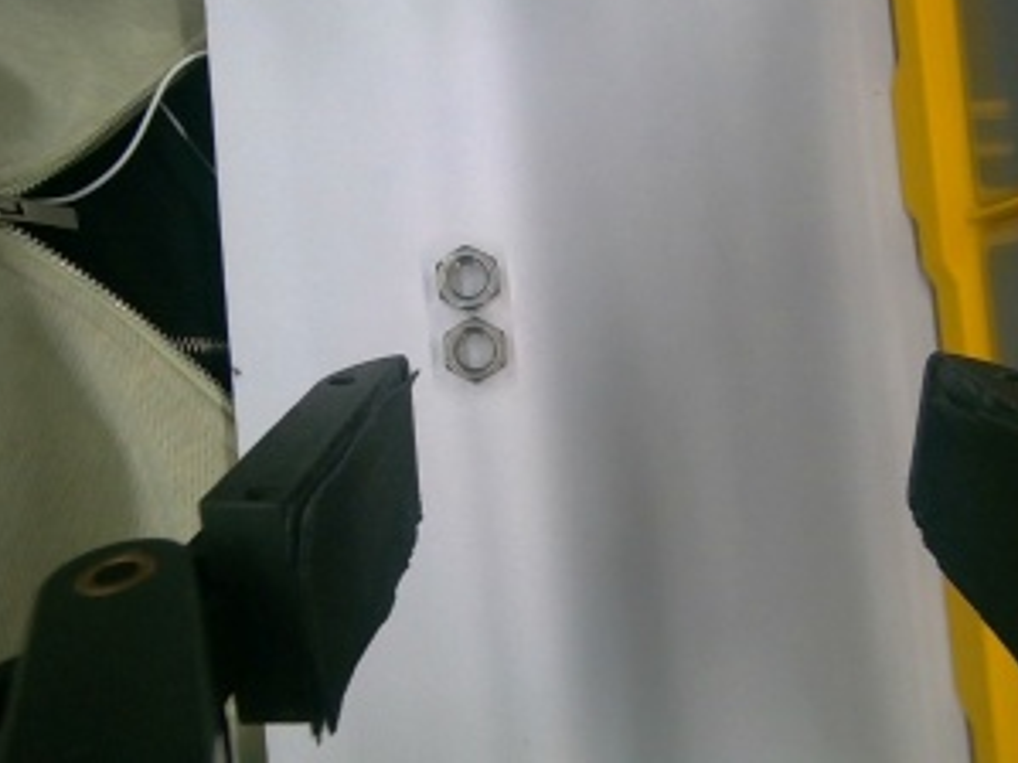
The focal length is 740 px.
Q1. the hex nut at pixel (x=474, y=342) how wide
[inches]
A1. Approximately 0.9 in.

Q2. Compute the depth of the hex nut at pixel (x=474, y=342) in camera coordinates. [inches]
A2. Approximately 10.5 in.

